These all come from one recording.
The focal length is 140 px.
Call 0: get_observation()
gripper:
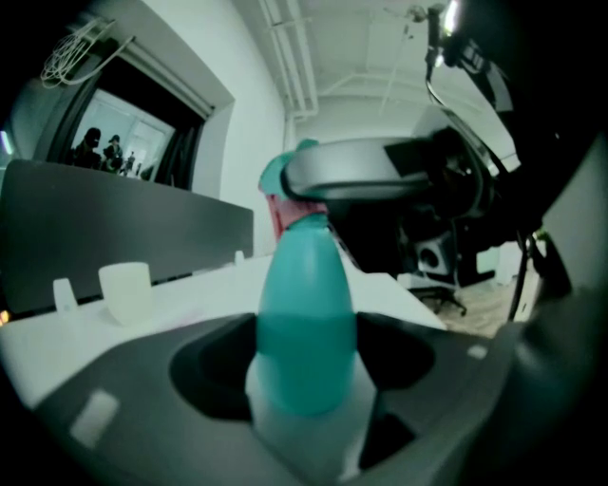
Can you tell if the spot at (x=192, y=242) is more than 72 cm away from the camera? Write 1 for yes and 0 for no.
0
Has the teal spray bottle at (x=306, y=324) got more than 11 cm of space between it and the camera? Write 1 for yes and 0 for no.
0
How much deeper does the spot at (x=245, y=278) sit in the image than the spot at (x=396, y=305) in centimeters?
Approximately 16.5 cm.
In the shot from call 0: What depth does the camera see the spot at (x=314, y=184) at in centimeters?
Approximately 6.5 cm.
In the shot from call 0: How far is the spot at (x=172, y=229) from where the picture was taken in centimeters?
Approximately 29.1 cm.
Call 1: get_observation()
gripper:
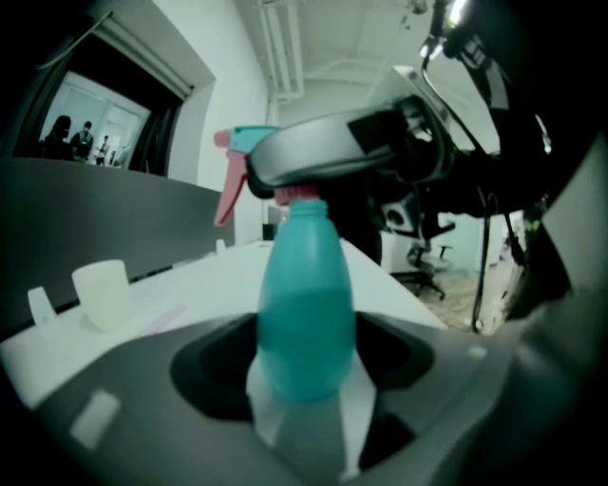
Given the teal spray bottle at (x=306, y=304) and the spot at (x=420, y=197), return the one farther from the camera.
The spot at (x=420, y=197).
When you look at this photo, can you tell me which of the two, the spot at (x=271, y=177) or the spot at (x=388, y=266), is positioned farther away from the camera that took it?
The spot at (x=388, y=266).
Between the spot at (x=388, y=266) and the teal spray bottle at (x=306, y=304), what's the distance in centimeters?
Approximately 235.4 cm.
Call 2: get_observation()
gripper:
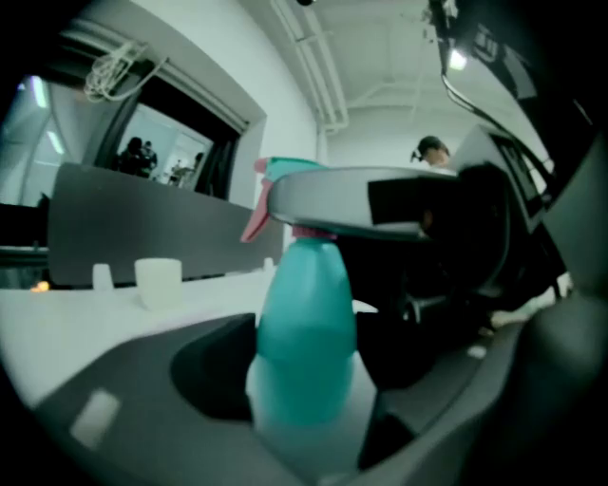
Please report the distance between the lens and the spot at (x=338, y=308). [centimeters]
Approximately 8.3 cm.
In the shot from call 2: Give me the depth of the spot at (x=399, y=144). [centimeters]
Approximately 165.1 cm.
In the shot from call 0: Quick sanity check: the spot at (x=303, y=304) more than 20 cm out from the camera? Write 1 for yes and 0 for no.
0
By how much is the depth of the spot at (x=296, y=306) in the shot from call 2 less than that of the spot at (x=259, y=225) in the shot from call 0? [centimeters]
107.9 cm.
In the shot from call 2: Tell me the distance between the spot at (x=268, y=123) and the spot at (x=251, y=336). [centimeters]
Approximately 116.0 cm.
